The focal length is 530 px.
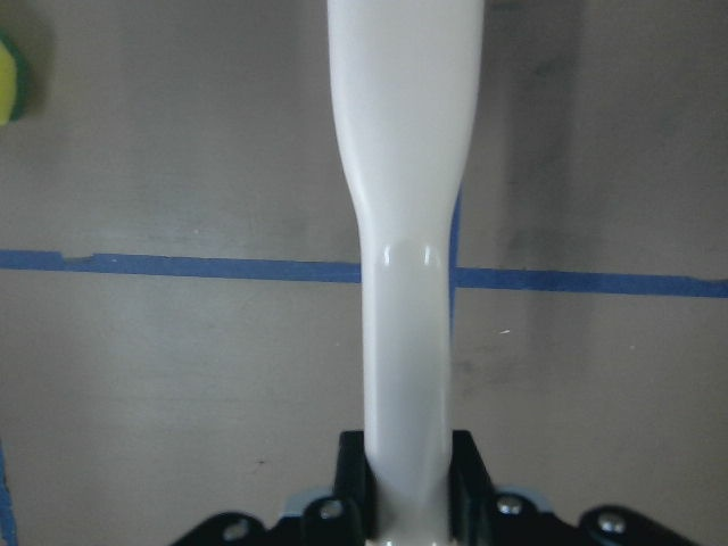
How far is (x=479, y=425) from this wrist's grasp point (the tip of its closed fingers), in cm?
12.8

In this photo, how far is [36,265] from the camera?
0.867 ft

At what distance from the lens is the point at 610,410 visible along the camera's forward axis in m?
0.271

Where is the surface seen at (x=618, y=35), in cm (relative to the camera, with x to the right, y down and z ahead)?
(10.6, -10.0, 22.4)

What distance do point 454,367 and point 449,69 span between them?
175 millimetres

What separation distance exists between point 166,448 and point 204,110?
182mm

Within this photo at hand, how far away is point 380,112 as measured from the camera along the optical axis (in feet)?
0.421

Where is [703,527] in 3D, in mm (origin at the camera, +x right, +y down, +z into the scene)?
(183, 142, 287)

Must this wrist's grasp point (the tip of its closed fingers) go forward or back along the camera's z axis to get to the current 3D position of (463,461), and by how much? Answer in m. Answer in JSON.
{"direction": "back", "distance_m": 0.023}

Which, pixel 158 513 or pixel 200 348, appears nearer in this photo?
pixel 200 348

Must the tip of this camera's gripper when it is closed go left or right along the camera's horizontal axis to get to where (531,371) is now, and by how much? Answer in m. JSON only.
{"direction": "right", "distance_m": 0.071}

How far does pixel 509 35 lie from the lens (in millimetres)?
226

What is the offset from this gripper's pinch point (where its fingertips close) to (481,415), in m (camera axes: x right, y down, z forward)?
(0.047, 0.016, 0.115)

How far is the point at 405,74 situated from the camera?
4.93 inches

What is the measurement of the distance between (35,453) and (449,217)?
0.288 metres

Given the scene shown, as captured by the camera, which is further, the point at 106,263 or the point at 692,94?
the point at 106,263

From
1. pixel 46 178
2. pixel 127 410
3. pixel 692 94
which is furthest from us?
pixel 127 410

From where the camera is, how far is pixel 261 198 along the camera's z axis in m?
0.250

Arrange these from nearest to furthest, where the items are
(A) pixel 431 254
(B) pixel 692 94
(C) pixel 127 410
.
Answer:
1. (A) pixel 431 254
2. (B) pixel 692 94
3. (C) pixel 127 410

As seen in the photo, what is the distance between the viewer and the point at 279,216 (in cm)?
25.2

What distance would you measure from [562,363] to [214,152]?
7.82 inches

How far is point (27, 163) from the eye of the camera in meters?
0.251

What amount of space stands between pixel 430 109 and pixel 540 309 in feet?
0.525

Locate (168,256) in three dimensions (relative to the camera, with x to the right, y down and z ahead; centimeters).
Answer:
(-10.0, -0.7, 26.0)

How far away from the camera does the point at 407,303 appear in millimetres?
131

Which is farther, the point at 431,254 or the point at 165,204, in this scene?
the point at 165,204

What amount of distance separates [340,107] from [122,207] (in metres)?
0.162
